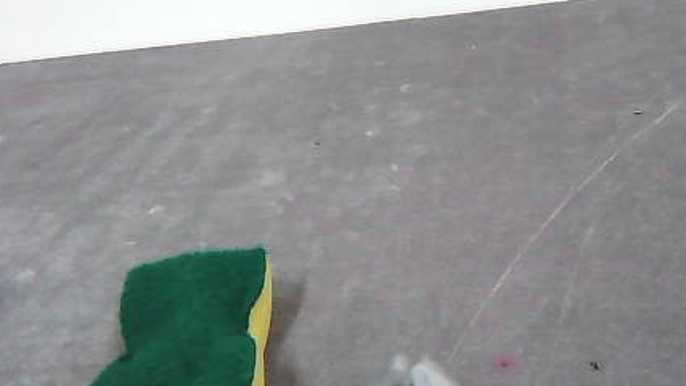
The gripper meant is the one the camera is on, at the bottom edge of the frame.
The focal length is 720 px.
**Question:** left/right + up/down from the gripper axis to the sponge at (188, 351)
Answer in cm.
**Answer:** 9.0 to the left, 7.4 down

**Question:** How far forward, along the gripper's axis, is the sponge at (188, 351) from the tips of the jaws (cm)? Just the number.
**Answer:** 14.2

